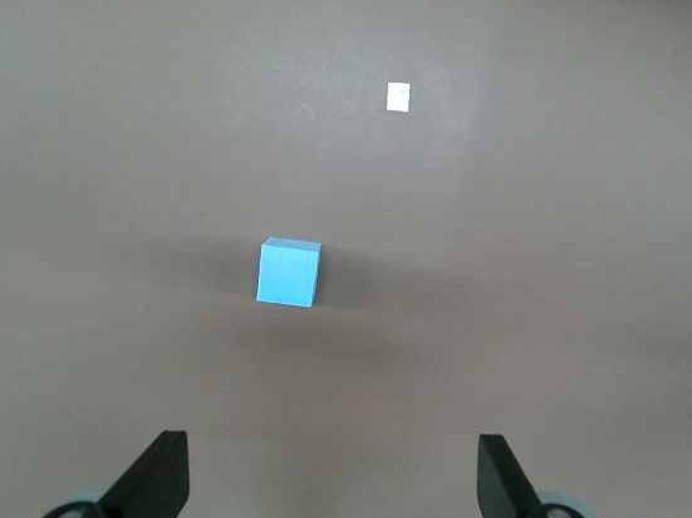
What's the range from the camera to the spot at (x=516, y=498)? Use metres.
0.113 metres.
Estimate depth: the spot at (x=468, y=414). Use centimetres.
62.0 centimetres.
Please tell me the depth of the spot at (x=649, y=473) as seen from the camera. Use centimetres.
63.9 centimetres.
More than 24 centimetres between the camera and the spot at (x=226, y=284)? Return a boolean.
True
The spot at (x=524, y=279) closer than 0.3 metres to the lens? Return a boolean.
False
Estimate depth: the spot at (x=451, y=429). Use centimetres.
62.5 centimetres.
